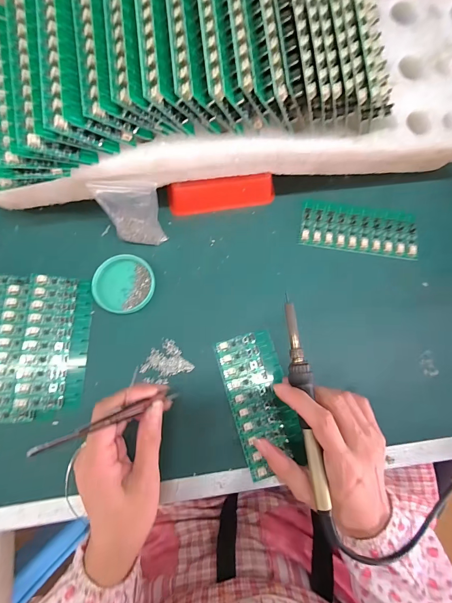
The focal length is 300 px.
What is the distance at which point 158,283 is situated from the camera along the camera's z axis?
344mm

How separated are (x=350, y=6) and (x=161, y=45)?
6.50 inches

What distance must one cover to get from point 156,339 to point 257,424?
5.47 inches

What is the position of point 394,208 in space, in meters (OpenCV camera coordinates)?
(0.209, -0.116, 0.374)

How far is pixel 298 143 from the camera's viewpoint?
29.3cm

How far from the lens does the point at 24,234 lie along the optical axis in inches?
14.52

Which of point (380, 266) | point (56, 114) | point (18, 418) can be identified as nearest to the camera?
point (56, 114)

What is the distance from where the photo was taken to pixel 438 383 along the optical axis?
1.095 ft

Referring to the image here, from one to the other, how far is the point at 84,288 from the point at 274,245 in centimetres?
22.7

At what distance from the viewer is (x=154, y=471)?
0.792 feet

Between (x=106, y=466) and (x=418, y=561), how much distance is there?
27.9 cm

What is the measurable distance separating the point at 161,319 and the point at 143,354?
0.042 m

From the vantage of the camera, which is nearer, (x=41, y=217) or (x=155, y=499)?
(x=155, y=499)

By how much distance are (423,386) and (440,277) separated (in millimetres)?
128

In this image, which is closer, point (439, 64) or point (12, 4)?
point (12, 4)

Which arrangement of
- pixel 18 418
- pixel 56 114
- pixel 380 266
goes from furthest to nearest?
pixel 380 266
pixel 18 418
pixel 56 114

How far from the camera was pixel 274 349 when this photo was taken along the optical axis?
1.081 feet

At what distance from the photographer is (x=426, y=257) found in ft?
1.171

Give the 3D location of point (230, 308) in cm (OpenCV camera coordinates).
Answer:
(0.6, 0.7, 34.4)

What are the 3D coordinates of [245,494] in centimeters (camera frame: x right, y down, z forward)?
(2.8, 27.1, 42.2)

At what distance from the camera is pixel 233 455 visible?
0.299 m

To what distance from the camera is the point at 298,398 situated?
251 millimetres

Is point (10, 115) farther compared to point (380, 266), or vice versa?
point (380, 266)
